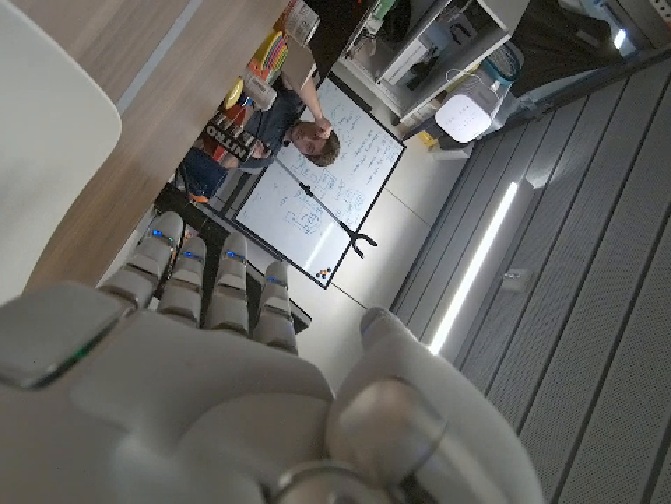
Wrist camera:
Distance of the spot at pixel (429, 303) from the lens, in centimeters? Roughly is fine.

About 231 cm.

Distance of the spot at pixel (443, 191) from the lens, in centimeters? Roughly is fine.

About 284 cm.

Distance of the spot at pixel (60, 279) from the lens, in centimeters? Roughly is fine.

About 31 cm.

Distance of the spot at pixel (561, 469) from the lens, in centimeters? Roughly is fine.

About 125 cm.

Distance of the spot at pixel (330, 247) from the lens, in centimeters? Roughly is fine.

About 219 cm.

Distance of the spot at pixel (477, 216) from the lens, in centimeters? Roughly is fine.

About 244 cm.

